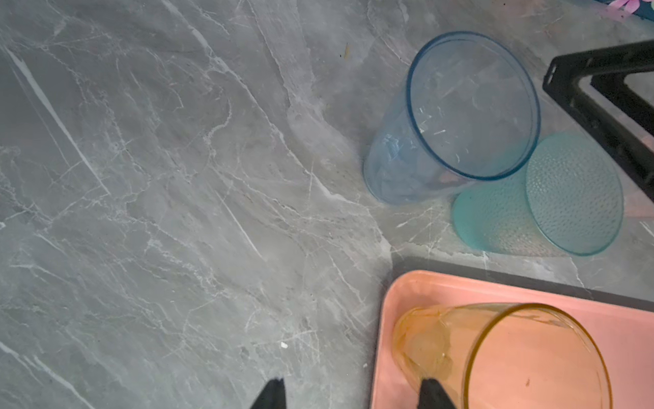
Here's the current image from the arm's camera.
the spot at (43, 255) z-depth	27cm
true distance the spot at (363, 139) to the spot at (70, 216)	24cm
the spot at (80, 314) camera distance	27cm
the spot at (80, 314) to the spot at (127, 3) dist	24cm
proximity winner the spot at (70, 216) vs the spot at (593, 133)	The spot at (593, 133)
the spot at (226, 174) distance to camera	30cm
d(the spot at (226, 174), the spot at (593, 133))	26cm
